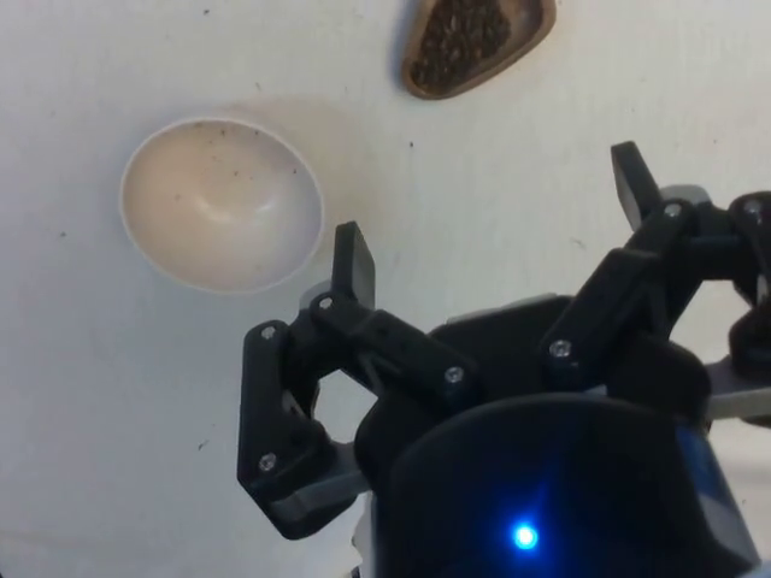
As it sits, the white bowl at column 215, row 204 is 2.0 inches tall.
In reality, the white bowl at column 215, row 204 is 4.6 inches wide.
